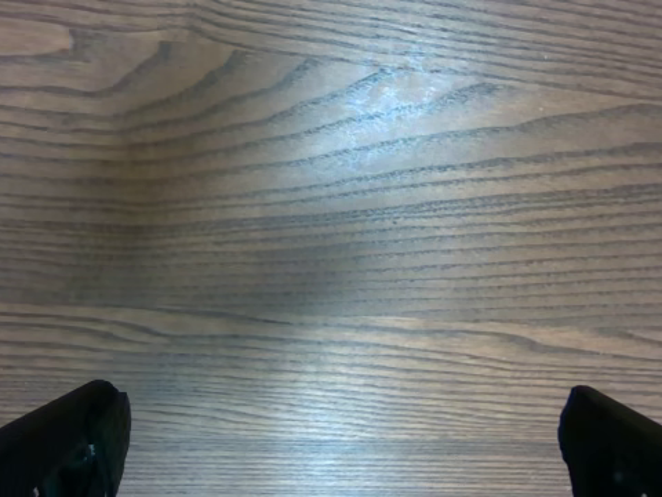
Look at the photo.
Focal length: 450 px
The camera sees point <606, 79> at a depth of 21.3 centimetres.
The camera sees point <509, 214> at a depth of 22.4 centimetres.
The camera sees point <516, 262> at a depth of 23.1 centimetres.
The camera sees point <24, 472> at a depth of 7.1 centimetres.
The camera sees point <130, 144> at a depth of 19.7 centimetres.
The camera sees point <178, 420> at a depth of 23.2 centimetres.
